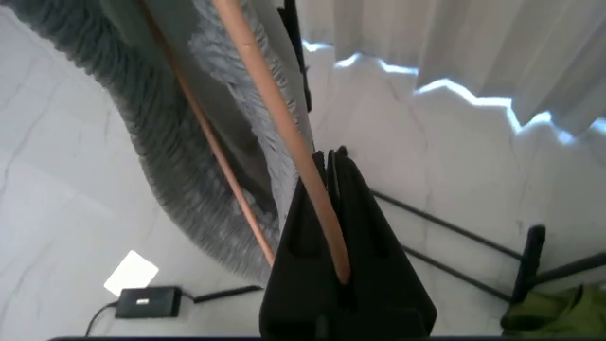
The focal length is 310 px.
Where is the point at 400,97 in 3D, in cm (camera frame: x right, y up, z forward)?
(44.3, 33.6, 138.0)

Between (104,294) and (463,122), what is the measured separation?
1.550m

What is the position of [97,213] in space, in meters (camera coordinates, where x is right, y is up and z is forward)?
(-0.868, -0.177, 1.288)

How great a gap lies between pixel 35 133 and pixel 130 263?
3.223ft

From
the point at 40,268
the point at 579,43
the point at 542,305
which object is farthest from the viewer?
the point at 40,268

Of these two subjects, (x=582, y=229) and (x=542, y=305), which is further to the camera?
(x=582, y=229)

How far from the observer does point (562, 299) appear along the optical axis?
1.839 ft

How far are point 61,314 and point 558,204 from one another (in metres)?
1.814

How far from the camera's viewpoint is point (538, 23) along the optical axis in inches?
38.68

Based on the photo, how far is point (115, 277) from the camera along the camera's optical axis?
114.2 centimetres

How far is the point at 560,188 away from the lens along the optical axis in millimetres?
1085

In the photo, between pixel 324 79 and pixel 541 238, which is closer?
pixel 541 238

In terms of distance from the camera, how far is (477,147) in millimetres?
1209

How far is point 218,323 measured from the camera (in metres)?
1.026

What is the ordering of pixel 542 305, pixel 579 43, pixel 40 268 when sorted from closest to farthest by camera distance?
pixel 542 305 < pixel 579 43 < pixel 40 268

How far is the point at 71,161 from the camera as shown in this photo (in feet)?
4.734

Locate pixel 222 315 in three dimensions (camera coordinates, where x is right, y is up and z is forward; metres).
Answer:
(-0.271, -0.489, 1.037)

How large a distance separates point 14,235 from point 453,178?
1804 millimetres

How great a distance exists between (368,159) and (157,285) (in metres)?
0.935

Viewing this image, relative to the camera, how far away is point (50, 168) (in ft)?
4.706

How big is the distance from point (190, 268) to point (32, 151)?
109.5cm

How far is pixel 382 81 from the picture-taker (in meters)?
1.437

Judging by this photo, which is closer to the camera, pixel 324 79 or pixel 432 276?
pixel 432 276
